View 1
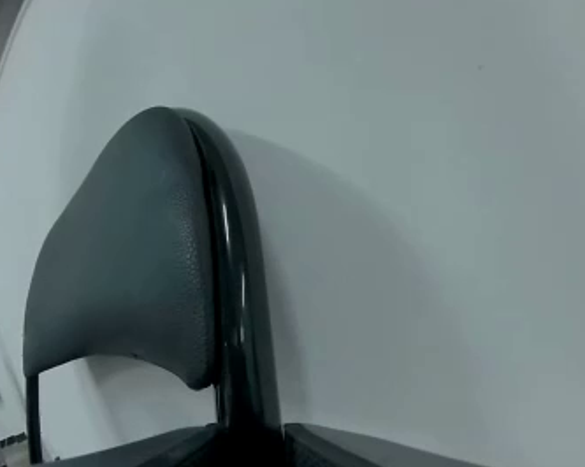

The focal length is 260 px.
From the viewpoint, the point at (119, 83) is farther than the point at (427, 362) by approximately 10.6 cm.
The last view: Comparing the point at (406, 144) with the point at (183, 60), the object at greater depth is the point at (183, 60).
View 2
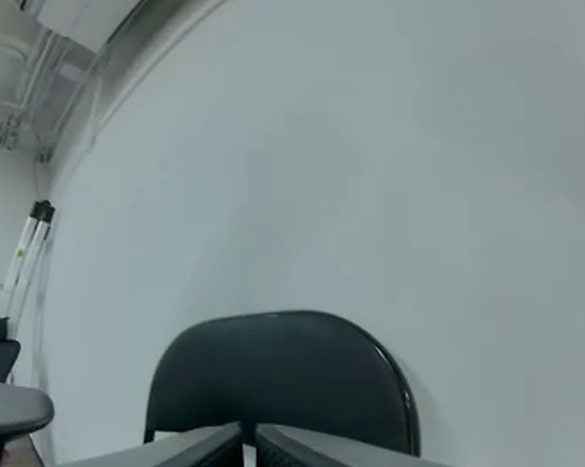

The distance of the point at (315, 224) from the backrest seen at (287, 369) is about 20.4 cm.
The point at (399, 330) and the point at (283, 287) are 17.0 cm apart.
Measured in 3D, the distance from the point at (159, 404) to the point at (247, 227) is 36.8 cm.
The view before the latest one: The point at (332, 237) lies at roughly 15.7 cm from the camera.
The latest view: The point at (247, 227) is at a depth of 45.5 cm.
